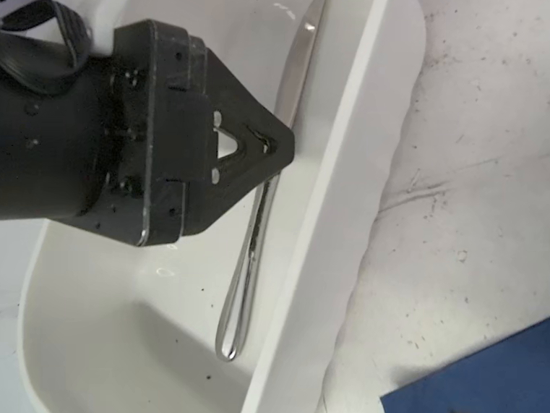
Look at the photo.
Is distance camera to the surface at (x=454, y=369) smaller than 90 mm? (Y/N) N.
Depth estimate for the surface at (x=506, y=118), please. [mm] Around 193 mm.
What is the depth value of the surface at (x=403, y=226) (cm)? Around 21.3 cm.
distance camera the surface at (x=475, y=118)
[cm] Around 20.1 cm.
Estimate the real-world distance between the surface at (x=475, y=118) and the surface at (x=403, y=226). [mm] Around 54 mm.
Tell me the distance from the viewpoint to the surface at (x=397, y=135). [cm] Around 21.1 cm.
